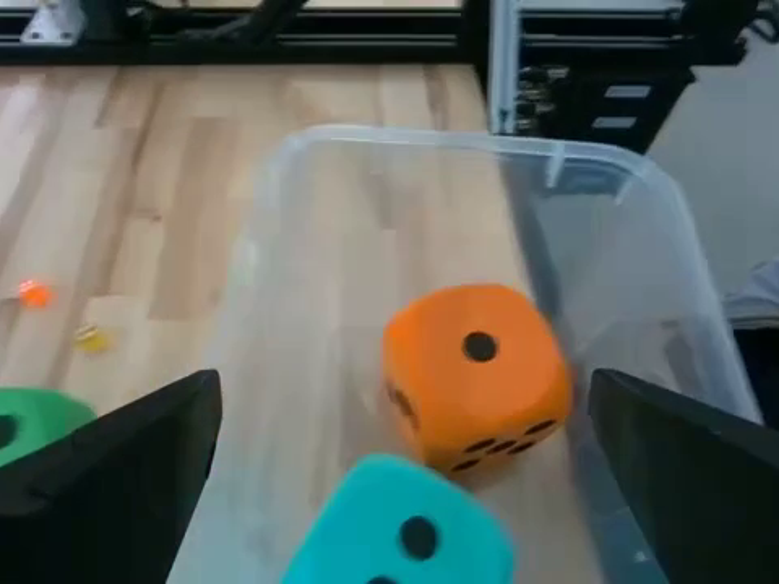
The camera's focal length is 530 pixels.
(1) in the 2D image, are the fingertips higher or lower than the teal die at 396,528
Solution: higher
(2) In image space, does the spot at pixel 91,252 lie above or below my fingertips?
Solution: above
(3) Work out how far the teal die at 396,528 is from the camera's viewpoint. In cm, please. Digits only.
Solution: 21.2
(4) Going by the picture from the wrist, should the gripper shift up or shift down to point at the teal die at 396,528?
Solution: down
